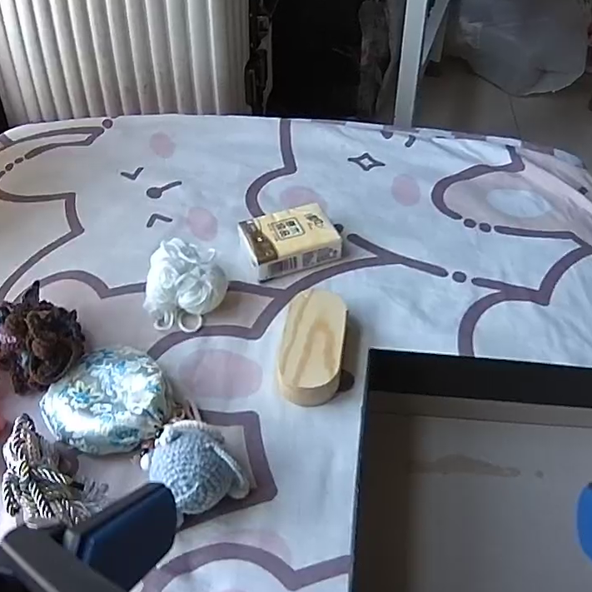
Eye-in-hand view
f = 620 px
Input: If x runs from the photo's left edge rightward, is the grey-blue crochet toy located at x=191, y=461's x minus the wooden block located at x=315, y=318's x positive? Return JSON.
Output: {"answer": "no"}
Input: Does nudging the grey-blue crochet toy toward the right edge of the picture mean closing in on the wooden block located at x=315, y=318 sideways? Return JSON.
Output: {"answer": "yes"}
